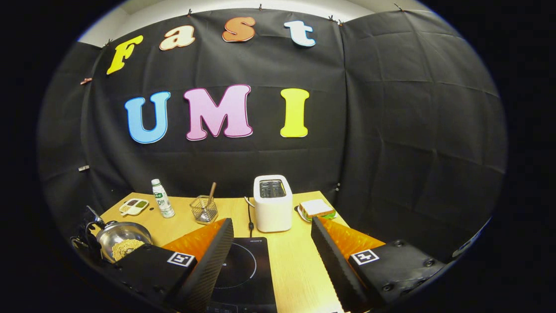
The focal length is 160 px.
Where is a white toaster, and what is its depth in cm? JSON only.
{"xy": [271, 189], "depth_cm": 55.4}
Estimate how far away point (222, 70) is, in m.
0.785
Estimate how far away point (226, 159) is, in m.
0.886
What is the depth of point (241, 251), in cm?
36.1
